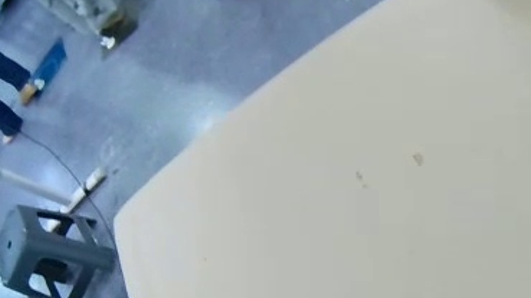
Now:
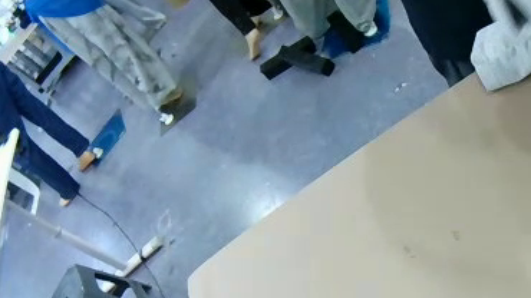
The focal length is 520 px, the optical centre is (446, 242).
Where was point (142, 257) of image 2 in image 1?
[86, 190]
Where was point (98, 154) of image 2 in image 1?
[39, 85]
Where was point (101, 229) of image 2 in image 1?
[43, 165]
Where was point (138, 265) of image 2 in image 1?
[82, 199]
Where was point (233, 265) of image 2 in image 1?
[160, 202]
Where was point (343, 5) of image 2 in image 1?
out of view
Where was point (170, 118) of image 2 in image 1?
[111, 41]
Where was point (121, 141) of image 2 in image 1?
[62, 69]
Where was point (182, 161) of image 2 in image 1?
[124, 85]
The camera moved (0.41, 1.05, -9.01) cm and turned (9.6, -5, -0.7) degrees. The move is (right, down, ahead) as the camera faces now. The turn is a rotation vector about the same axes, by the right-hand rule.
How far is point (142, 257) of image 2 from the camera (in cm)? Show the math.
In image 1: (86, 190)
Lens distortion: too large to triangulate
Estimated depth ~ 195.8 cm
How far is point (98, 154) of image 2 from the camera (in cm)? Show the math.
In image 1: (39, 85)
Lens distortion: too large to triangulate
Estimated depth ~ 246.0 cm
